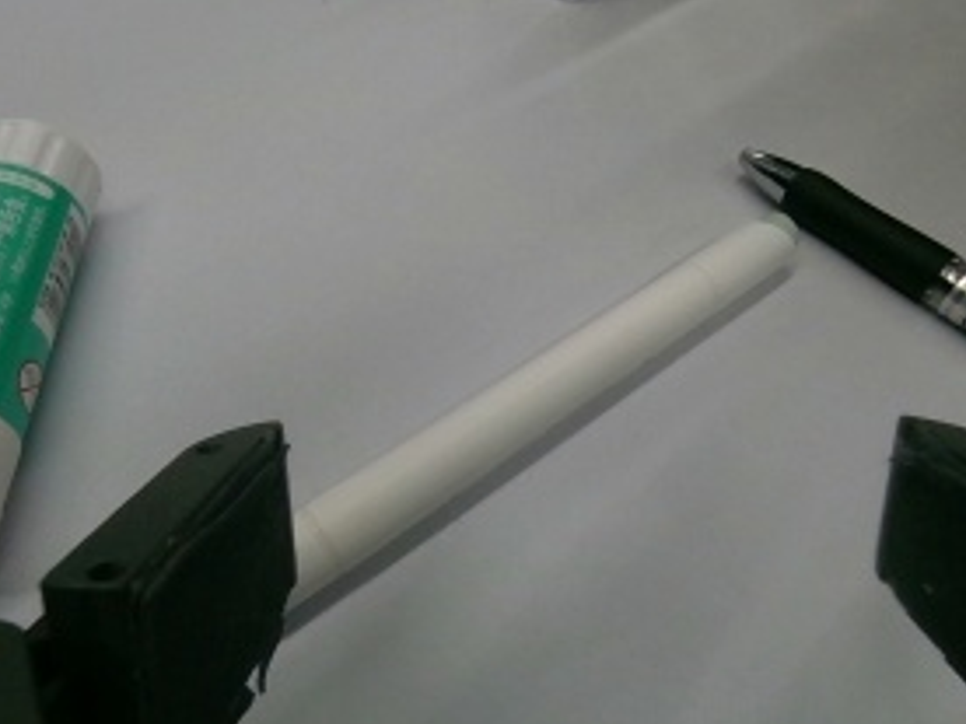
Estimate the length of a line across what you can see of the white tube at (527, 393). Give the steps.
Physical size ≈ 1.2 cm
Edges: (514, 372), (549, 425)
Apparent size = √((549 − 514)² + (425 − 372)²) = 64 px
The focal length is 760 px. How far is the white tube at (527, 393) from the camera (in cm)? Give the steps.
Distance from the camera = focal length × physical size ÷ apparent size = 760 × 1.2 ÷ 64 = 14.2 cm
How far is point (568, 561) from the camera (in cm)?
13.1
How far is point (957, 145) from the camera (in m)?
0.197
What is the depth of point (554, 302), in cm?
16.4
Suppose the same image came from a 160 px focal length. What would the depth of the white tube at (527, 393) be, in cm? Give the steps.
Distance from the camera = focal length × physical size ÷ apparent size = 160 × 1.2 ÷ 64 = 3.0 cm
